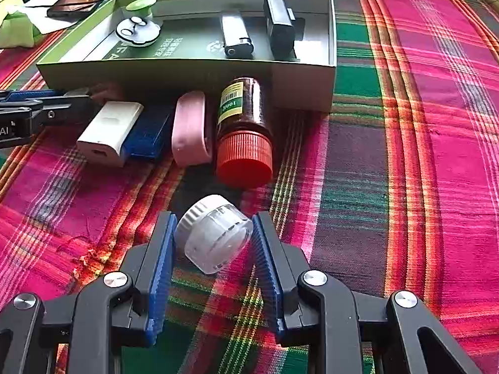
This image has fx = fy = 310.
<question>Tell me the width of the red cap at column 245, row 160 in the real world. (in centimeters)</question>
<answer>Roughly 2.6 centimeters</answer>
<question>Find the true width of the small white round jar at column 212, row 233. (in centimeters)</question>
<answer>Roughly 2.5 centimeters</answer>
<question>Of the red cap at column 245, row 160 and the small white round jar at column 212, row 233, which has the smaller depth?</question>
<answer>The small white round jar</answer>
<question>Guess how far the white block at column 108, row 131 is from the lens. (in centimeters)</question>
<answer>Roughly 18.1 centimeters</answer>
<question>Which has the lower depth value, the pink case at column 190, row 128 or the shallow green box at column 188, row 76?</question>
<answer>The pink case</answer>
